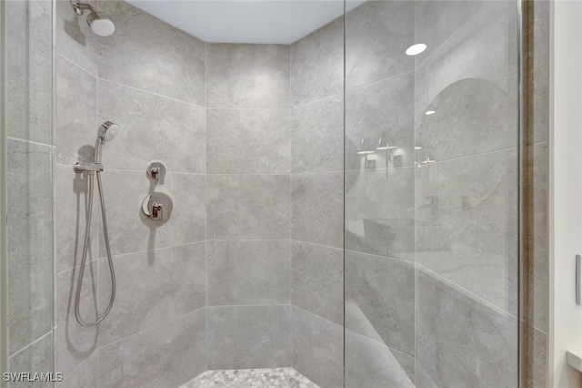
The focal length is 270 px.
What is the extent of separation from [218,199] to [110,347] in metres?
0.95

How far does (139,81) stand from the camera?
4.94 ft

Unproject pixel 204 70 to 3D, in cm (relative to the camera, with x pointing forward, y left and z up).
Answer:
(178, 56, 80)

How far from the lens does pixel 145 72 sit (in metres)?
1.53

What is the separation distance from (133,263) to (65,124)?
29.4 inches

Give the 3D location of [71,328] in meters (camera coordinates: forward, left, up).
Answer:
(1.21, 0.97, -0.59)

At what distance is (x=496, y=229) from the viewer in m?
0.69

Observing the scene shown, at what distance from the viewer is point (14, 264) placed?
1.64 ft

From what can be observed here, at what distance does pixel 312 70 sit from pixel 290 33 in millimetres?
263

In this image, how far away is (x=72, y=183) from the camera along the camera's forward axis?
1212 millimetres

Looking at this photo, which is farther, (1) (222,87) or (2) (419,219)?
(1) (222,87)

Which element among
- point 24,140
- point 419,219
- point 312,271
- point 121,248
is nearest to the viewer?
point 24,140

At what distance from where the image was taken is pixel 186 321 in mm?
1701

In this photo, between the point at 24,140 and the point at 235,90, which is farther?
the point at 235,90

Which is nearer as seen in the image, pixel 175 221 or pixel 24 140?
pixel 24 140

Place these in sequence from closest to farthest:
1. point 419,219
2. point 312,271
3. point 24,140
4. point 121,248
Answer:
point 24,140
point 419,219
point 121,248
point 312,271

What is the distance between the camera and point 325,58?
164 centimetres

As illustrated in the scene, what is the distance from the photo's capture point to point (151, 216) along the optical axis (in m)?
1.52

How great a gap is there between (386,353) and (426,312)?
0.64ft

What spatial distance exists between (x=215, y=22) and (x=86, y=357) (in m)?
1.85

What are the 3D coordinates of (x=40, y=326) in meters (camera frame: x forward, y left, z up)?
(0.55, 0.50, -0.26)

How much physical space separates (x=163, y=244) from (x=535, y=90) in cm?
170

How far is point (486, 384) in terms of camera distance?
28.1 inches
